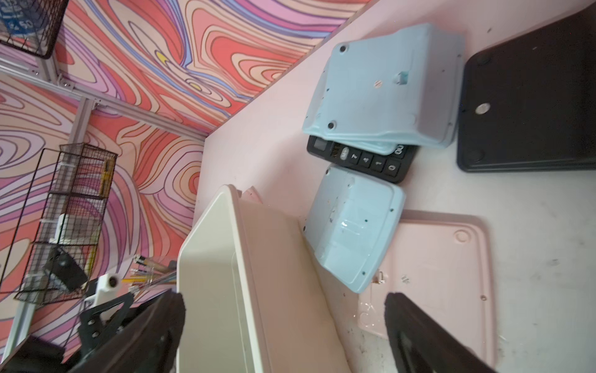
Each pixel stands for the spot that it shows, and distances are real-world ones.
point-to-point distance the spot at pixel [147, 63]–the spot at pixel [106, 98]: 0.254 m
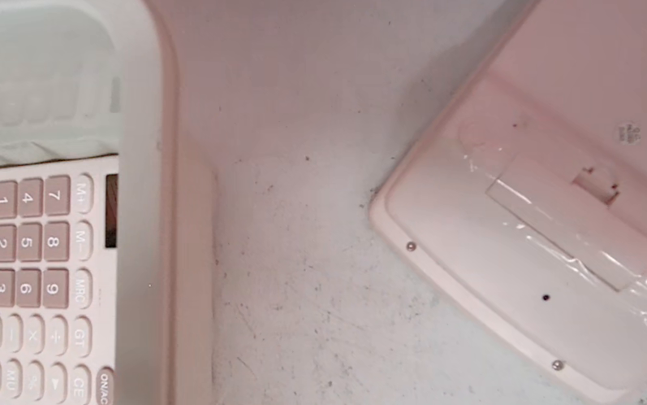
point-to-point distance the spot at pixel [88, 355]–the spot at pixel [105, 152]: 0.090 m
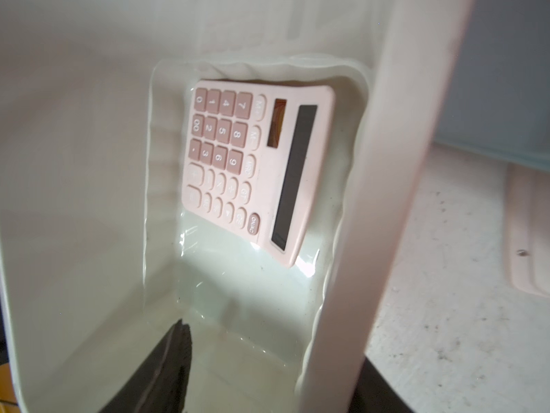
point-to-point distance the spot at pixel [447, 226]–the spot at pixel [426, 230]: 0.012 m
